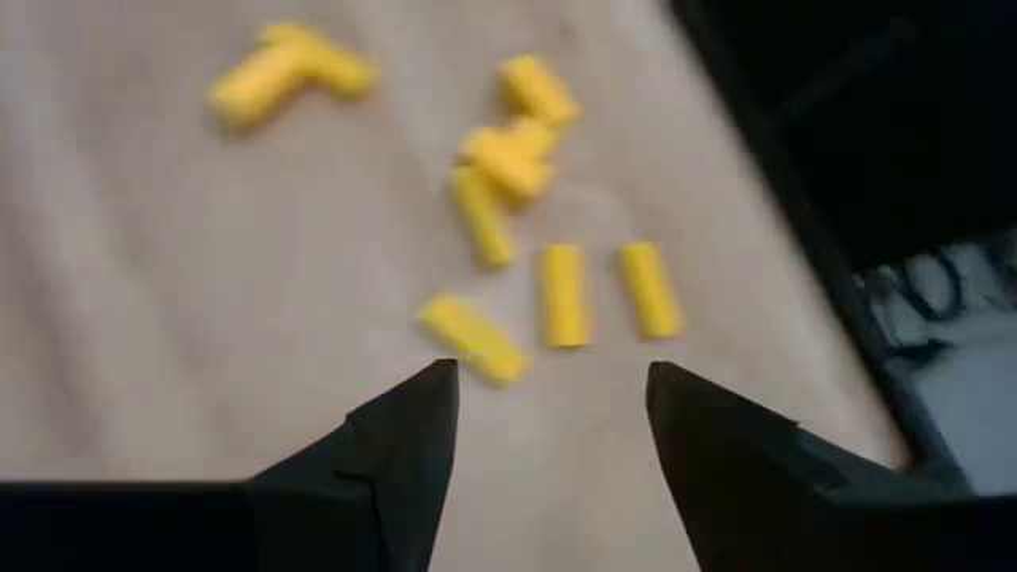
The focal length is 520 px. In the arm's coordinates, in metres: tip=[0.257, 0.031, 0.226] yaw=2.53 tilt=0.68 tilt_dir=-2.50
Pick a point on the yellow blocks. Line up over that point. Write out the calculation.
Yellow blocks: pixel (563, 293)
Going straight down, the gripper lands at: (436, 418)
Offset right in the image ≈ 0.088 m
Offset up in the image ≈ 0.091 m
Image right, in the arm's axes = (cos(yaw), sin(yaw)) = (cos(2.53), sin(2.53)) = (-0.819, 0.574)
Image up, in the arm's axes = (-sin(yaw), cos(yaw)) = (-0.574, -0.819)
Move = offset right · image right + offset up · image up = 0.088 · (-0.819, 0.574) + 0.091 · (-0.574, -0.819) = (-0.124, -0.024) m
New position = tip + move = (0.257, 0.031) + (-0.124, -0.024) = (0.133, 0.007) m
Distance to move = √((-0.124)² + (-0.024)²) = 0.126 m
Lined up to begin with (within 0.02 m)? 0.126 ≥ 0.02, so no
